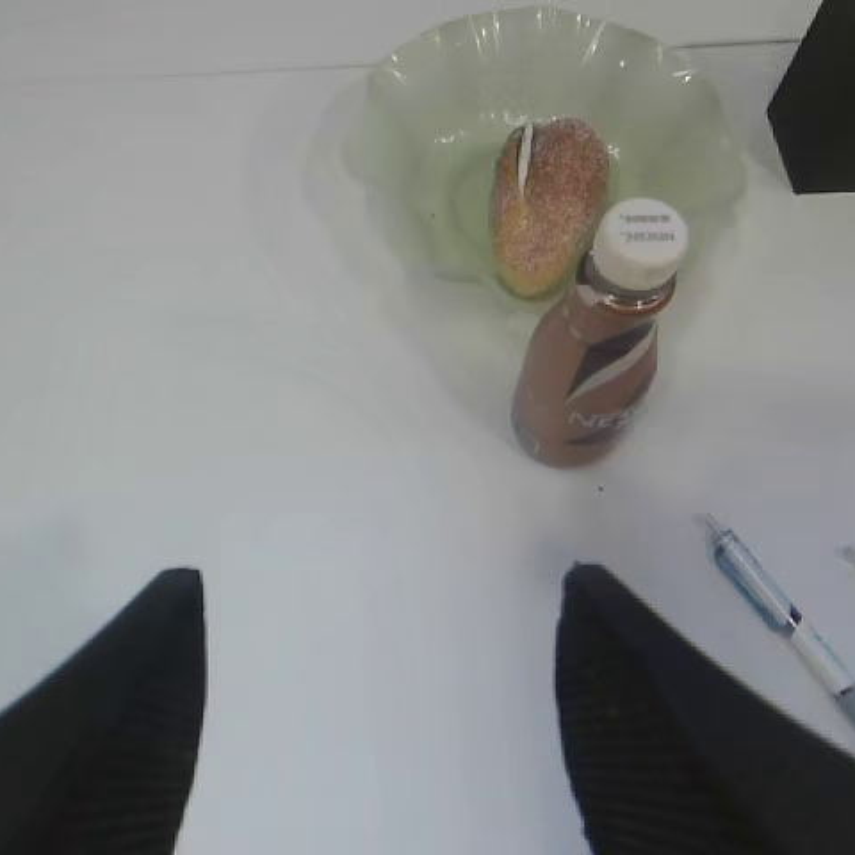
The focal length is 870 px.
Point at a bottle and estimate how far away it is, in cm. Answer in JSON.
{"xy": [590, 357], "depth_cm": 36.2}
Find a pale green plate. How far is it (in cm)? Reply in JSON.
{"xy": [447, 97], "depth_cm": 53.9}
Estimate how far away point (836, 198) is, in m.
0.529
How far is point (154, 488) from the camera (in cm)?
44.8
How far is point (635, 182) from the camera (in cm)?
52.9
